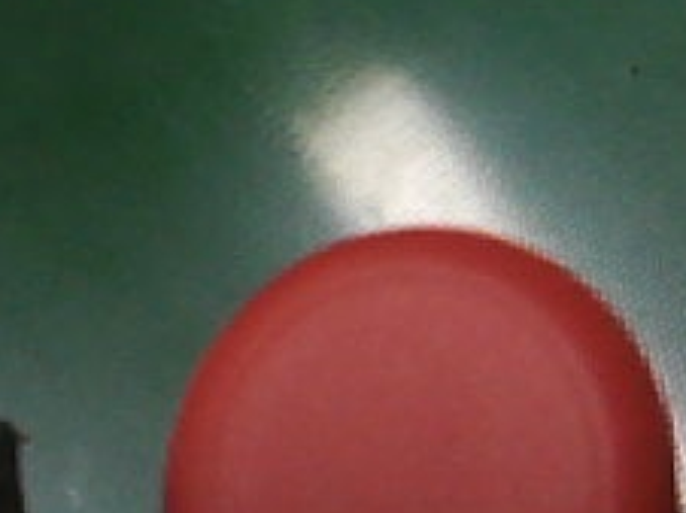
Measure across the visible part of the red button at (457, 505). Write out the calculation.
Physical size ≈ 4.1 cm
Edge pixels: (165, 505), (675, 505)
Apparent size = 675 − 165 = 510 px
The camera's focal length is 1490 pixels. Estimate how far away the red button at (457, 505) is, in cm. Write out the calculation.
Distance = focal length × physical size ÷ apparent size = 1490 × 4.1 ÷ 510 = 12.0 cm
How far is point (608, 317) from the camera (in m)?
0.12
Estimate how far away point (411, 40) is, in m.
0.20
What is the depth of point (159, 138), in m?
0.20
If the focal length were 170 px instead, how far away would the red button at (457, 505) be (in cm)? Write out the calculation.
Distance = focal length × physical size ÷ apparent size = 170 × 4.1 ÷ 510 = 1.4 cm
